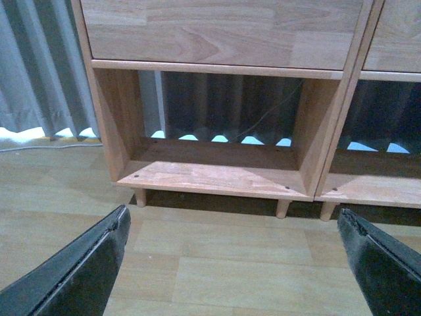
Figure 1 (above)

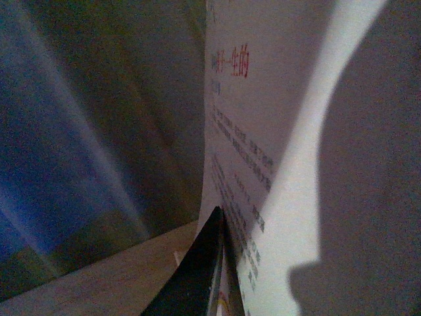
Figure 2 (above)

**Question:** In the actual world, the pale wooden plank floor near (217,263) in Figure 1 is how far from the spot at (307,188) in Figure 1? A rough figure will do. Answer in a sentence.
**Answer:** Measured point to point, the pale wooden plank floor near (217,263) in Figure 1 and the spot at (307,188) in Figure 1 are 33 centimeters apart.

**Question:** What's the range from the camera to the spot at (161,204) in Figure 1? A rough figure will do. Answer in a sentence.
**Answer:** Seen from the camera, the spot at (161,204) in Figure 1 lies at a depth of 87 centimeters.

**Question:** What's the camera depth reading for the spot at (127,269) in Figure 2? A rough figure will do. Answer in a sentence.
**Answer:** The distance from the camera to the spot at (127,269) in Figure 2 comes out to 25 centimeters.

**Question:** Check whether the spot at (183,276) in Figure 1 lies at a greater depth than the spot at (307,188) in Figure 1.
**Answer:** No.

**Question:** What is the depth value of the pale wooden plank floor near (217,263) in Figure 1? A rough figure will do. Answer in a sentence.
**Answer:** The distance from the camera to the pale wooden plank floor near (217,263) in Figure 1 is 70 centimeters.

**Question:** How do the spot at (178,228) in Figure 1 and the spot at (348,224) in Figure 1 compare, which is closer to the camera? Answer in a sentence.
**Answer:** Of the spot at (178,228) in Figure 1 and the spot at (348,224) in Figure 1, the lower depth value goes to the spot at (348,224) in Figure 1.

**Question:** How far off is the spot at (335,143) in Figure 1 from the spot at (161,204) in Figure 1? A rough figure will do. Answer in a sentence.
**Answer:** Taking depth into account, the spot at (161,204) in Figure 1 and the spot at (335,143) in Figure 1 are 56 centimeters apart.

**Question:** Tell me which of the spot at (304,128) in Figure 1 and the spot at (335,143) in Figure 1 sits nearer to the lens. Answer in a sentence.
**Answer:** The nearer to the camera, of the spot at (304,128) in Figure 1 and the spot at (335,143) in Figure 1, is the spot at (335,143) in Figure 1.

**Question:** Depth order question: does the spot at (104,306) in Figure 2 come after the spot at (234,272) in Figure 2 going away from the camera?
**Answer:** Yes.

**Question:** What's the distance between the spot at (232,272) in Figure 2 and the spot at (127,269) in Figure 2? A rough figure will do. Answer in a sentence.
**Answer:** Going straight from the spot at (232,272) in Figure 2 to the spot at (127,269) in Figure 2 covers 19 centimeters.

